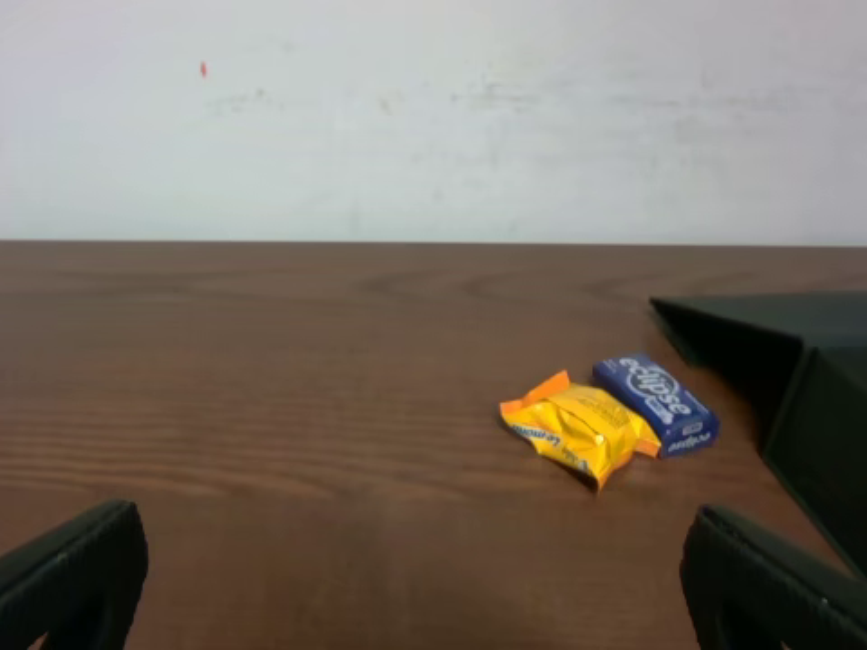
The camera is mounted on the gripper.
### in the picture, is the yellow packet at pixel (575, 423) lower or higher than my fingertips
In the picture, the yellow packet at pixel (575, 423) appears higher than the fingertips.

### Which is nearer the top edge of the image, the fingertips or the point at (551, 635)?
The fingertips are nearer the top of the image than the point at (551, 635).

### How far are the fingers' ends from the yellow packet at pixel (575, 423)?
25.6 centimetres away.

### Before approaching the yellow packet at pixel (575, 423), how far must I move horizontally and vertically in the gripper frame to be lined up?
The gripper should go 9.4 centimetres right and 12.3 centimetres down.

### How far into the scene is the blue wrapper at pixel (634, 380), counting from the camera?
Looks like 36.8 centimetres.

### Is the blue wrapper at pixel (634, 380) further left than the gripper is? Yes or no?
No.

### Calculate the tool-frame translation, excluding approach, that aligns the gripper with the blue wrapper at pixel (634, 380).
To center the blue wrapper at pixel (634, 380) on the tool axis, the gripper moves 14.2 centimetres right and 12.0 centimetres down.

